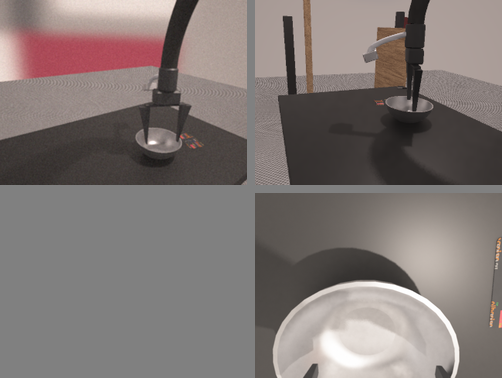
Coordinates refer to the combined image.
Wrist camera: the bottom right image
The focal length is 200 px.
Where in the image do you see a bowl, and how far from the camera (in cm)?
(365, 334), 18.6 cm

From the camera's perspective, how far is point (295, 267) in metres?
0.164

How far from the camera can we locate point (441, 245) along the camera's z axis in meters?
0.162

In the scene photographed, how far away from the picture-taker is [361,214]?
151mm

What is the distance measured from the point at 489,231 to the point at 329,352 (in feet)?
0.569

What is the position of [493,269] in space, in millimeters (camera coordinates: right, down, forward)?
(97, -14, 172)

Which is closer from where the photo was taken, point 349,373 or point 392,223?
point 392,223

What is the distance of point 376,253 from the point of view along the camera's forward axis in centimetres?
16.2

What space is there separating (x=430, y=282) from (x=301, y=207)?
0.120 metres

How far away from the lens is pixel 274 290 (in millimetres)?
170

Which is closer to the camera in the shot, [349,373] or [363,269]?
[363,269]

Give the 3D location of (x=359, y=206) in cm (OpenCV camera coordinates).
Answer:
(-1.4, -5.9, 14.9)

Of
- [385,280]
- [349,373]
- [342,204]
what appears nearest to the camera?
[342,204]

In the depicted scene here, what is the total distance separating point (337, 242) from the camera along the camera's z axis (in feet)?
0.517

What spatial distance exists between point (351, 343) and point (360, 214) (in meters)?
0.118

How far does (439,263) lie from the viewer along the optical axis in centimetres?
16.8

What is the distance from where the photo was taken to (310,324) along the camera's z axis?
16.3cm

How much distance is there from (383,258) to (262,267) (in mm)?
102
